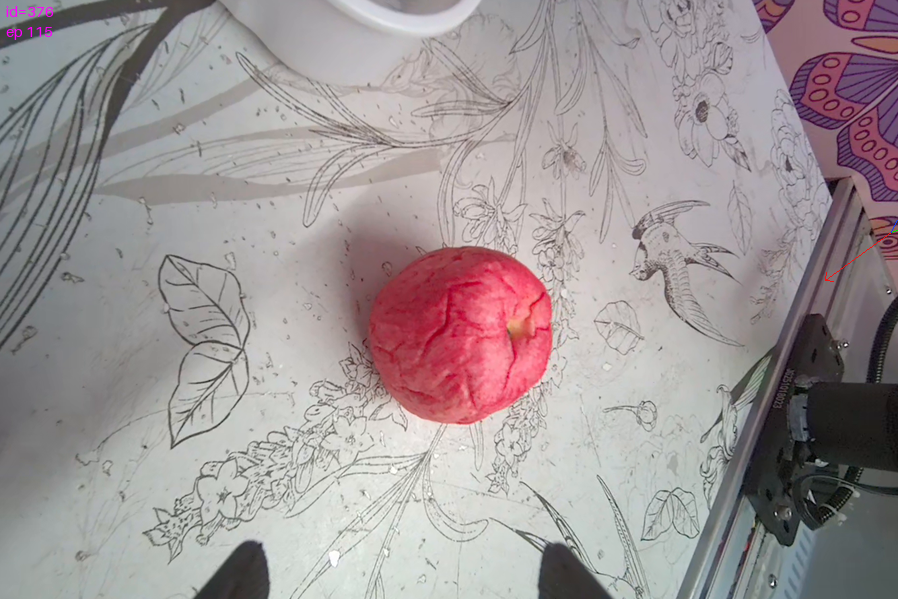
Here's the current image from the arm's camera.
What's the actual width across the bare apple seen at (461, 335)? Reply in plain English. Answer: I'd say 7.3 cm.
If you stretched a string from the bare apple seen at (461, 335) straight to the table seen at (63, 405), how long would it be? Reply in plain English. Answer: That's roughly 13.5 cm.
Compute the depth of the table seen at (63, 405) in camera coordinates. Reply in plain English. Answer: I'd estimate 15.0 cm.
